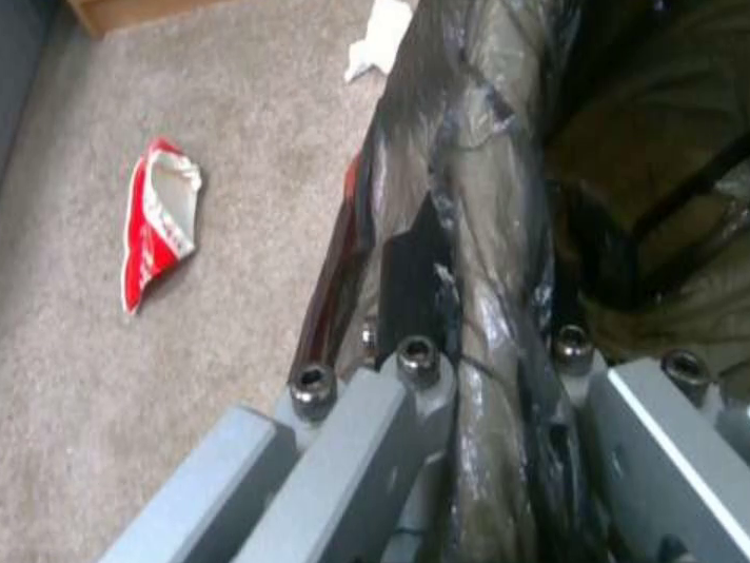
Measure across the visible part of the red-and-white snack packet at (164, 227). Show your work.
Actual span: about 8.0 cm
Endpoints: (126, 223), (195, 231)
Apparent span = sqrt((195 - 126)^2 + (231 - 223)^2) = 69 px
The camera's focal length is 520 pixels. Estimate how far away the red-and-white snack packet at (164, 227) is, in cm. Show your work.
Distance from the camera = focal length * actual span / apparent span = 520 * 8.0 / 69 = 60.3 cm
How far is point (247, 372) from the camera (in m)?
0.548
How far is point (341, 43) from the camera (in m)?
0.729
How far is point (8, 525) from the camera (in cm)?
53.4
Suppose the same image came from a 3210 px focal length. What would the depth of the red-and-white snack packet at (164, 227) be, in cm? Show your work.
Distance from the camera = focal length * actual span / apparent span = 3210 * 8.0 / 69 = 372.2 cm
